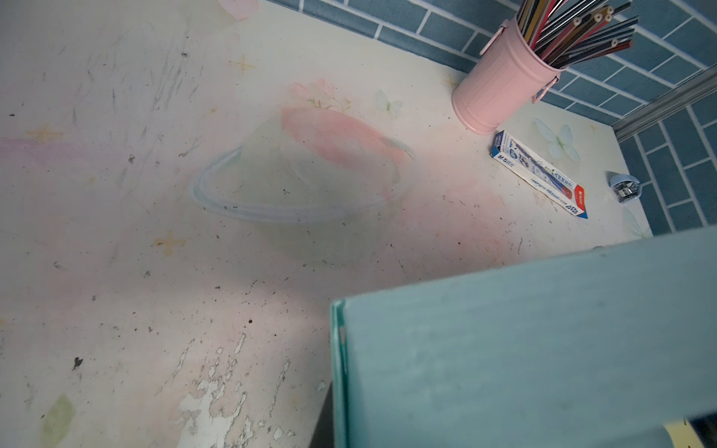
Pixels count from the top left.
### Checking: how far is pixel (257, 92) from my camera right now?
Roughly 30.2 centimetres

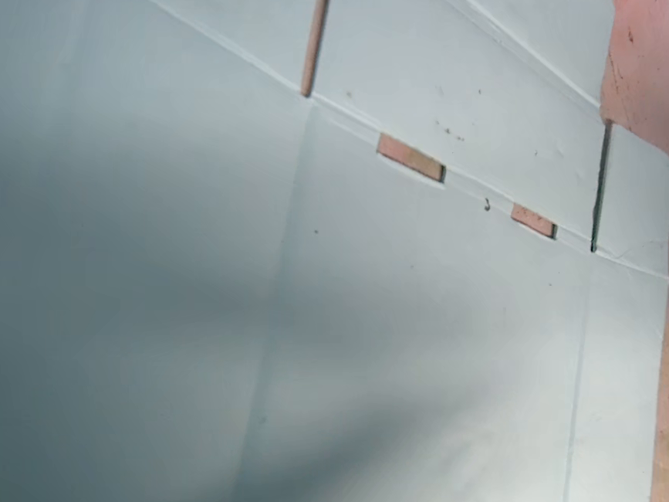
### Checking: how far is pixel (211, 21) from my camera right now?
Roughly 11.7 centimetres

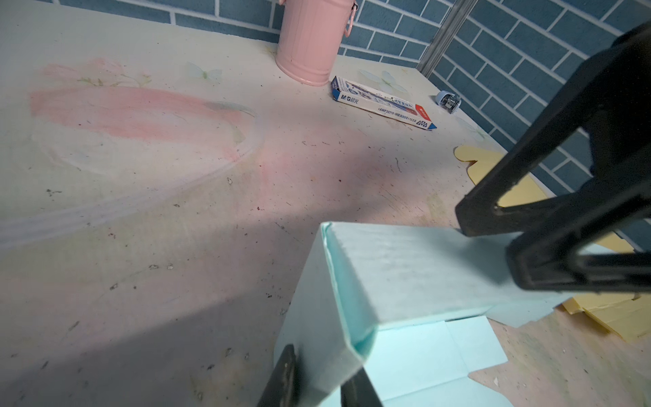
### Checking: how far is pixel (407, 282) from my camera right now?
Roughly 7.0 centimetres

